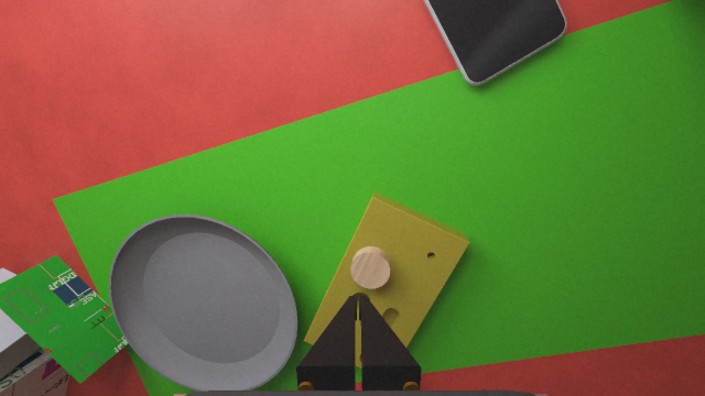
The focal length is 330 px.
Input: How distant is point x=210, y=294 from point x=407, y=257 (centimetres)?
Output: 20
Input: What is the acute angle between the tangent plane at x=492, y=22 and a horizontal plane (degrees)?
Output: 0
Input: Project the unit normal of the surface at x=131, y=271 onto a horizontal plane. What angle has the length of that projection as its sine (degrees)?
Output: 31
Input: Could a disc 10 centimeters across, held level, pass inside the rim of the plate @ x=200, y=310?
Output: Yes.
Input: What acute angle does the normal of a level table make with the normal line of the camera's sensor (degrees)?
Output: 16
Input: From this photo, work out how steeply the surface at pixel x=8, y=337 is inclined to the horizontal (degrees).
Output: 76
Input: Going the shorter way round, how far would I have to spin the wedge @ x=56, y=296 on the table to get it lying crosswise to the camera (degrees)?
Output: 48
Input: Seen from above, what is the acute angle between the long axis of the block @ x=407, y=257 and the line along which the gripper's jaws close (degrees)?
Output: 65
